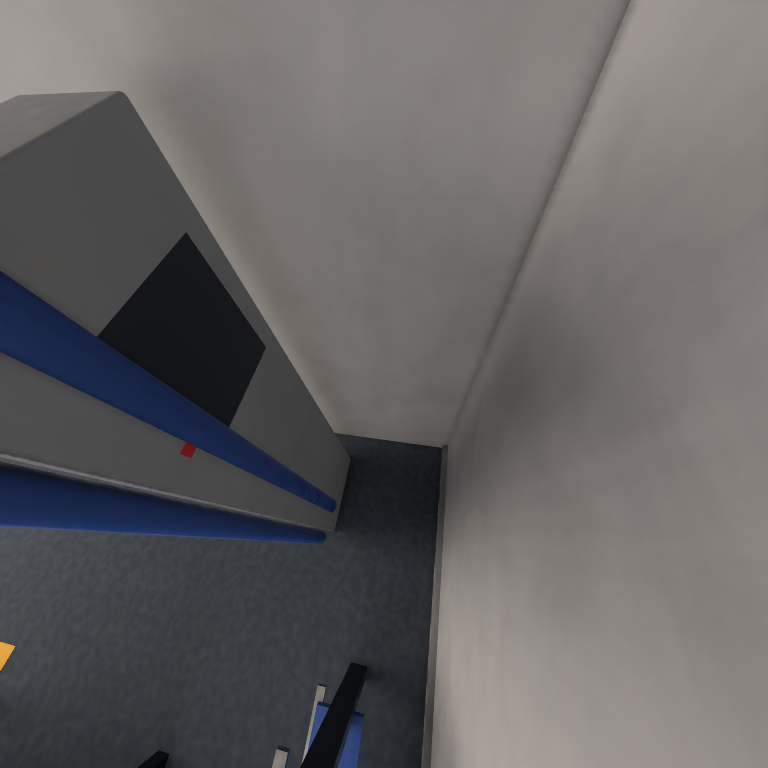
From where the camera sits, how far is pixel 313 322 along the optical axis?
47.92 inches

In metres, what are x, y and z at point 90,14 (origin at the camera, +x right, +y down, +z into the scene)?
(-0.558, -0.702, 0.536)

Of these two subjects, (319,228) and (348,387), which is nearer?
(319,228)

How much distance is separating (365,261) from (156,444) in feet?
2.422

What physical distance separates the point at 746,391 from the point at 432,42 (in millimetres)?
696

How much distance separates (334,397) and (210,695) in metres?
1.923

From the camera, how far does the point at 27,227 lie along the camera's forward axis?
37.0 cm

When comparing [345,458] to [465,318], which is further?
[345,458]

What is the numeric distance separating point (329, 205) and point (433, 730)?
244.5 cm

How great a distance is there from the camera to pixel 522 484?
0.644 metres

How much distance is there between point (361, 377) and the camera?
156.0 cm

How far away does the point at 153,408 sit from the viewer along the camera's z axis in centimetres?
55.3

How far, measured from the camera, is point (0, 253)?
35.0 cm

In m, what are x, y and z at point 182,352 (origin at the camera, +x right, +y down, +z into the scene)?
(-0.446, -0.070, 0.625)

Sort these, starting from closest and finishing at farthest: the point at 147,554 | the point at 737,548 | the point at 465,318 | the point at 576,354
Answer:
the point at 737,548 → the point at 576,354 → the point at 465,318 → the point at 147,554

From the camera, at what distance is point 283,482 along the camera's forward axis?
1148 mm

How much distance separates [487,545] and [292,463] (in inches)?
32.62

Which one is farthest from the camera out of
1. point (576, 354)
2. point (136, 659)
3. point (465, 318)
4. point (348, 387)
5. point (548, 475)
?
point (136, 659)

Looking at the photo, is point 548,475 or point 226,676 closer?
point 548,475

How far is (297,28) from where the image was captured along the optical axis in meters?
0.508

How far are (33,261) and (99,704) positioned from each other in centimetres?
277.8

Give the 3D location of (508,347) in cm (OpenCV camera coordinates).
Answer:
(38.7, -11.4, 87.7)

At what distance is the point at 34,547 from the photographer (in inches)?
85.58
